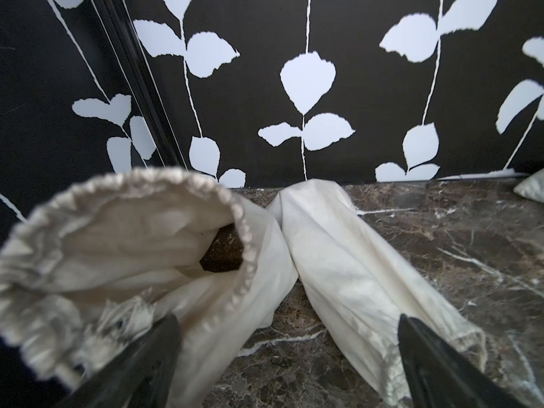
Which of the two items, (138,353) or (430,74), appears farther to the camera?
(430,74)

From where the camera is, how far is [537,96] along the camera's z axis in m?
0.39

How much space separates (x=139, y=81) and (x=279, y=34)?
0.871 ft

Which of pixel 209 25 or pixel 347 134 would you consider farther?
pixel 347 134

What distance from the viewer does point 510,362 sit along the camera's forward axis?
230mm

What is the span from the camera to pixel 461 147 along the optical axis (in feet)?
1.50

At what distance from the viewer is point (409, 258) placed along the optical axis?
13.35 inches

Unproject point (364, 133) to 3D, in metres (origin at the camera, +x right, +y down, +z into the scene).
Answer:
(0.195, -0.139, 0.461)

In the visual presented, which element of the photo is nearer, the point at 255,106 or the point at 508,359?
the point at 508,359

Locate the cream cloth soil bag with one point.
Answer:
(117,247)

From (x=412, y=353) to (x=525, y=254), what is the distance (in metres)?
0.39

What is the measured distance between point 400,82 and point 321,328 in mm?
409

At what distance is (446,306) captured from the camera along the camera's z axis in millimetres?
219

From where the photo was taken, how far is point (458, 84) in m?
0.39

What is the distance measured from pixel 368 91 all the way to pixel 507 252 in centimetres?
33.2

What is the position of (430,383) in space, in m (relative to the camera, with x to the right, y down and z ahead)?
(0.056, 0.059, 0.078)

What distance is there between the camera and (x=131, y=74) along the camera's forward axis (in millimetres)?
419

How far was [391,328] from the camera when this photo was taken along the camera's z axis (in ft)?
0.65
